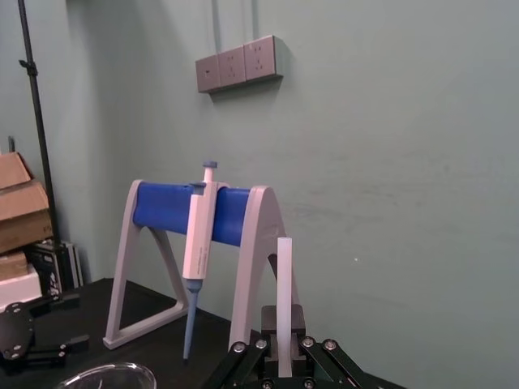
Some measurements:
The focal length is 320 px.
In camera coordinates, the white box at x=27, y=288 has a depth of 149.1 centimetres.
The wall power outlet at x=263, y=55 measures 8.9 centimetres across.
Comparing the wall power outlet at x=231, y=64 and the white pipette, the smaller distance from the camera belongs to the white pipette.
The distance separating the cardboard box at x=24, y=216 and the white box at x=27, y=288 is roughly 34.0 centimetres.
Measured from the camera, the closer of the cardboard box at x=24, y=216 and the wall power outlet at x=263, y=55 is the wall power outlet.
